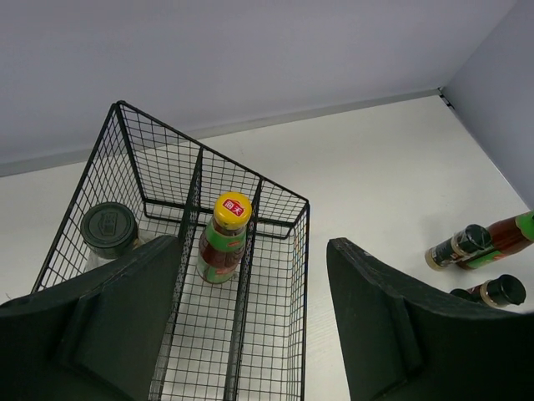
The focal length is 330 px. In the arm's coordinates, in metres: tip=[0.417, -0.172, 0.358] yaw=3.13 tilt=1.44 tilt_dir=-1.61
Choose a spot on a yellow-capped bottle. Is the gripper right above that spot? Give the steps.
Yellow-capped bottle: at (223, 238)
Where the gripper would land: (208, 348)
Error right in the image: about -0.004 m
Error up in the image: about 0.072 m
Image right, in the arm's axes = (cos(yaw), sin(yaw)) = (cos(3.13), sin(3.13)) = (-1.000, 0.012)
Image up, in the arm's axes = (-sin(yaw), cos(yaw)) = (-0.012, -1.000)
Move = error right * image right + error up * image up = -0.004 * (-1.000, 0.012) + 0.072 * (-0.012, -1.000) = (0.003, -0.072) m
Target = tip + move = (0.417, -0.172) + (0.003, -0.072) = (0.420, -0.244) m
Distance to move = sqrt(0.003^2 + (-0.072)^2) = 0.072 m
Lined up (within 0.02 m)? 0.072 >= 0.02, so no
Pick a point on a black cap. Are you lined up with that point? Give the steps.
Black cap: at (108, 229)
Where the gripper would land: (208, 348)
Error right in the image: about -0.078 m
Error up in the image: about 0.025 m
Image right, in the arm's axes = (cos(yaw), sin(yaw)) = (cos(3.13), sin(3.13)) = (-1.000, 0.012)
Image up, in the arm's axes = (-sin(yaw), cos(yaw)) = (-0.012, -1.000)
Move = error right * image right + error up * image up = -0.078 * (-1.000, 0.012) + 0.025 * (-0.012, -1.000) = (0.078, -0.026) m
Target = tip + move = (0.417, -0.172) + (0.078, -0.026) = (0.495, -0.198) m
Distance to move = sqrt(0.078^2 + (-0.026)^2) = 0.082 m
Lined up (within 0.02 m)? 0.082 >= 0.02, so no
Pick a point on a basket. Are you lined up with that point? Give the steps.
Basket: at (154, 171)
Where the gripper would land: (208, 348)
Error right in the image: about -0.115 m
Error up in the image: about 0.264 m
Image right, in the arm's axes = (cos(yaw), sin(yaw)) = (cos(3.13), sin(3.13)) = (-1.000, 0.012)
Image up, in the arm's axes = (-sin(yaw), cos(yaw)) = (-0.012, -1.000)
Move = error right * image right + error up * image up = -0.115 * (-1.000, 0.012) + 0.264 * (-0.012, -1.000) = (0.112, -0.265) m
Target = tip + move = (0.417, -0.172) + (0.112, -0.265) = (0.529, -0.437) m
Distance to move = sqrt(0.112^2 + (-0.265)^2) = 0.288 m
Lined up (within 0.02 m)? 0.288 >= 0.02, so no
